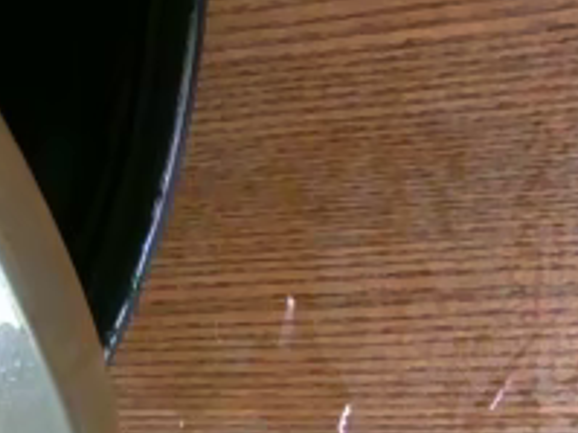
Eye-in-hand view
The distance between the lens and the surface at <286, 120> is 16.7 cm.
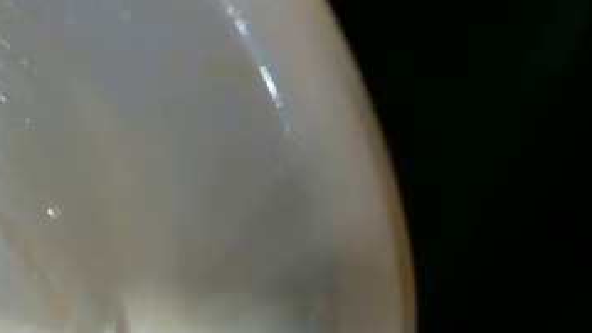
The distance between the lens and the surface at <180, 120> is 8.7 cm.
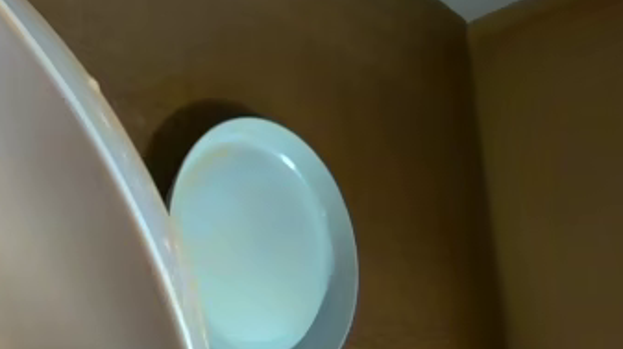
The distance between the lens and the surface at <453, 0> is 78.3 cm.
